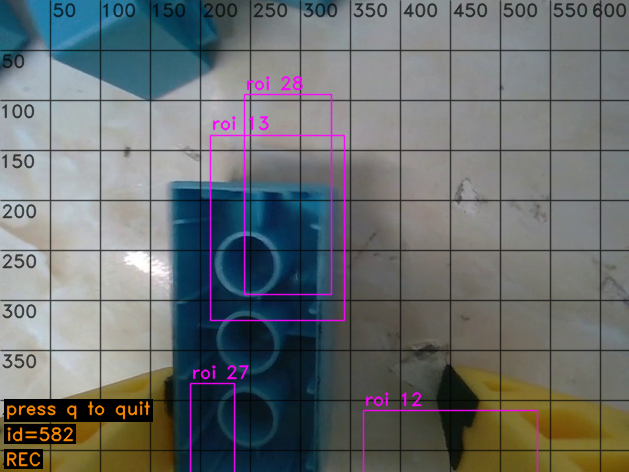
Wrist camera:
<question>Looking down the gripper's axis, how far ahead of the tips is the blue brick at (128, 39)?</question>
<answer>1.2 centimetres</answer>
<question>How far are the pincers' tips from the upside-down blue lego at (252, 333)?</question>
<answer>2.1 centimetres</answer>
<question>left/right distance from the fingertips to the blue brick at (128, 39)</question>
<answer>3.6 centimetres to the left</answer>
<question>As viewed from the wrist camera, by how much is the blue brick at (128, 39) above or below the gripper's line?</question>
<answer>7.5 centimetres up</answer>
